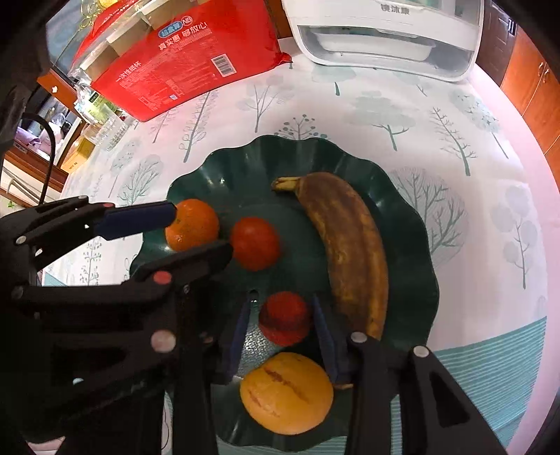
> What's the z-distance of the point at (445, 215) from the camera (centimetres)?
It's about 13.3cm away.
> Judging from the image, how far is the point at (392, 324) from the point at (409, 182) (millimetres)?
113mm
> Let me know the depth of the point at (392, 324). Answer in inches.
Roughly 4.2in from the viewpoint.
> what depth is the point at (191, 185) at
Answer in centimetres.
That's 17.7cm.
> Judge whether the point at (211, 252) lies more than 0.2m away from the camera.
No
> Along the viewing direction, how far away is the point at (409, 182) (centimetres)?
Approximately 14.8cm.
